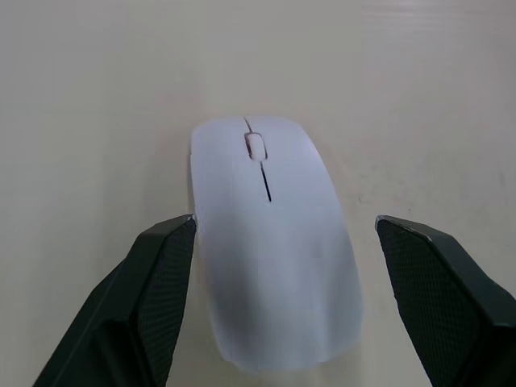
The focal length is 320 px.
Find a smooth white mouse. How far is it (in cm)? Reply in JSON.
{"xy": [285, 304], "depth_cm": 9.2}
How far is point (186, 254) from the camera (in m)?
0.09
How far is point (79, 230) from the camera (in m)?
0.12
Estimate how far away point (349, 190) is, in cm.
14.6
